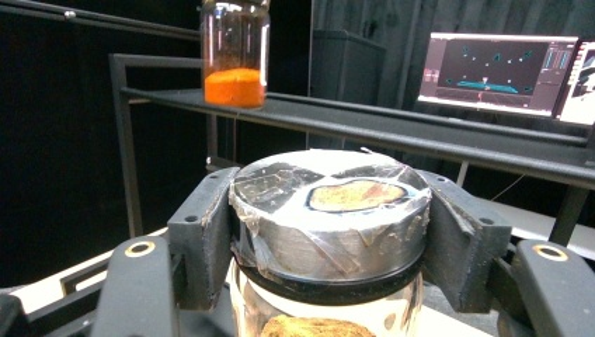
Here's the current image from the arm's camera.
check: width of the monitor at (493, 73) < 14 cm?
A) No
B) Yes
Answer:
A
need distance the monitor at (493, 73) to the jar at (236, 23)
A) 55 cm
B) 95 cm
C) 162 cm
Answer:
C
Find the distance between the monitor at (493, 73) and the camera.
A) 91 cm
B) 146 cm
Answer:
B
